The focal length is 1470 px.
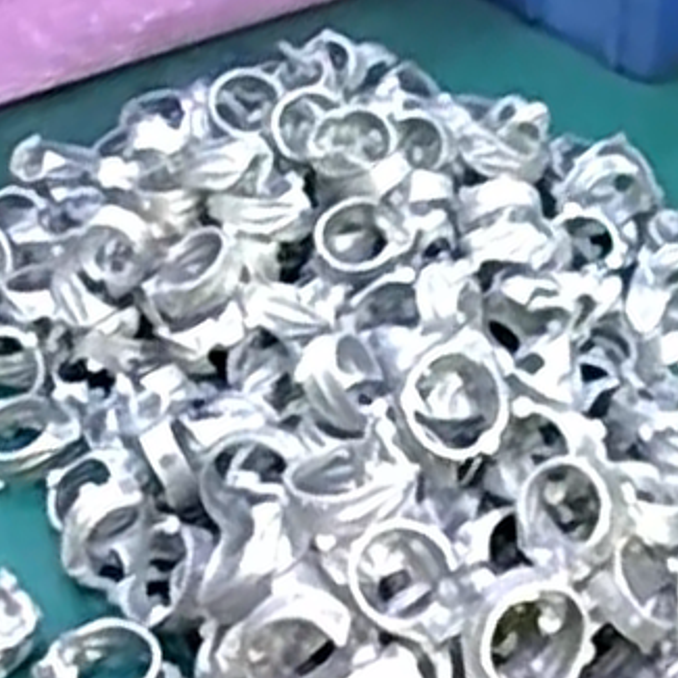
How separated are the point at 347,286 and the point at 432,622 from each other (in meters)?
0.131

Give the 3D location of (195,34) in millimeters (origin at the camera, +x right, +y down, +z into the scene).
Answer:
(-58, -123, 588)

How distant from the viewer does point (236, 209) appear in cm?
43.3

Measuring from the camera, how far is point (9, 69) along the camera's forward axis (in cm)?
54.8

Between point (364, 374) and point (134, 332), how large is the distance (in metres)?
0.083

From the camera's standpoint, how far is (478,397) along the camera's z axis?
362mm

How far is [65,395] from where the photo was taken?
1.381ft

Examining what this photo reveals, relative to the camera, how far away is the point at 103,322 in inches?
16.94

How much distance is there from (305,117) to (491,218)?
6.7cm

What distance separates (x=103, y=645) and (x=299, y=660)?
56 mm

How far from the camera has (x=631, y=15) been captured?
55.2 centimetres

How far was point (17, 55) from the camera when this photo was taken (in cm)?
54.6

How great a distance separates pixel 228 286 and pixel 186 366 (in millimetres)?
25

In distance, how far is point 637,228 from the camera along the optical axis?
473 millimetres

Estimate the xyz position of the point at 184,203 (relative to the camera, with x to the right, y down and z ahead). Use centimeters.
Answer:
(-4.6, -4.0, 43.6)

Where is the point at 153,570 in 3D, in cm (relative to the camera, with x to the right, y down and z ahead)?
(-4.6, 5.7, 37.5)

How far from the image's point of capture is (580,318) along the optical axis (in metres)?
0.413

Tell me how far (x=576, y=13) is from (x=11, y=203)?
24.3 centimetres
